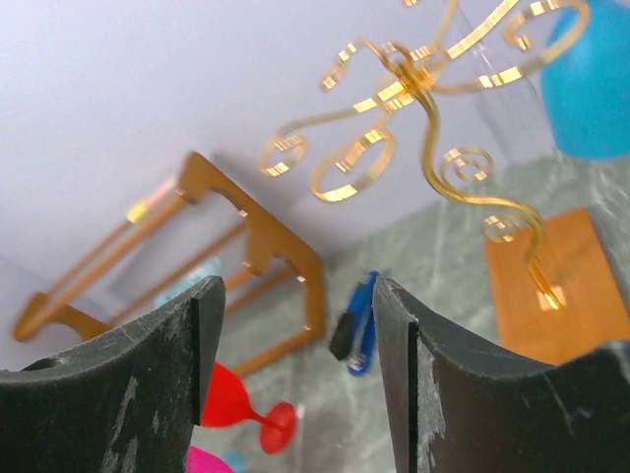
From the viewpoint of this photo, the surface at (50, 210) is 777 mm away.
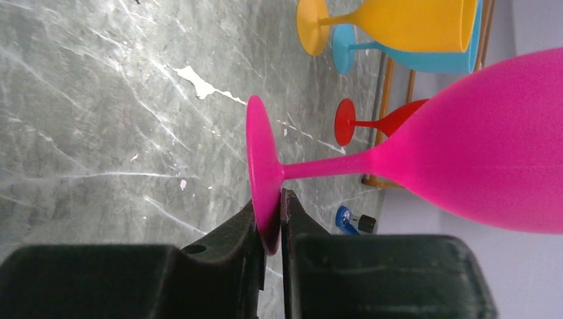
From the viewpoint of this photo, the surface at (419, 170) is 126 mm away.
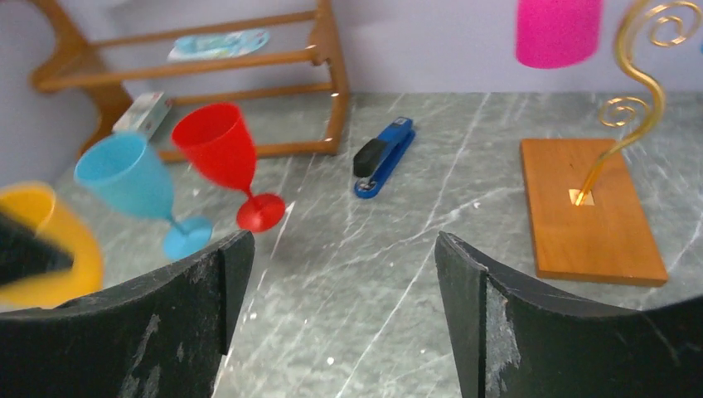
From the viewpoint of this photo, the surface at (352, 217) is 501 mm away.
